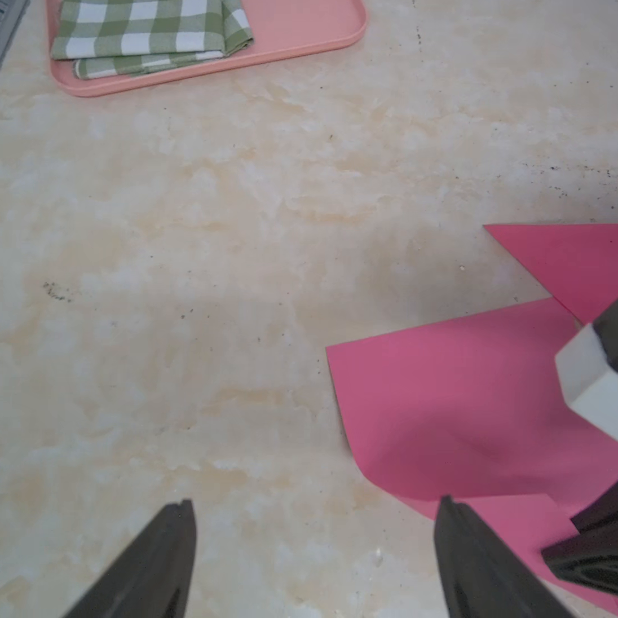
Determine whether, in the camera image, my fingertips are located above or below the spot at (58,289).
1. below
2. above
1.

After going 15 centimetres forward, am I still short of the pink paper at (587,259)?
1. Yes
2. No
1.

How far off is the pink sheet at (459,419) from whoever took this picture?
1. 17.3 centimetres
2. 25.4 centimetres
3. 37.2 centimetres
2.

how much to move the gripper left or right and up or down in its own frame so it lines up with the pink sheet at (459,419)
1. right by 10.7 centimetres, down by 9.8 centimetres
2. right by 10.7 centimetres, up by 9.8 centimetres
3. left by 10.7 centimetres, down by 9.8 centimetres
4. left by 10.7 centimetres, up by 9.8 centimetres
1.

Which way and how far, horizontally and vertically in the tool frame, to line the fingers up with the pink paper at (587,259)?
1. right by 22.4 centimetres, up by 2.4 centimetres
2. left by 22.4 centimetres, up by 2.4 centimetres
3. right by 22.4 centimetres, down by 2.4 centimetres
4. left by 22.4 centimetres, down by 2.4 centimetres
3.

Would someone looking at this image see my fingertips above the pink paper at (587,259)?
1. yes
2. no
2.

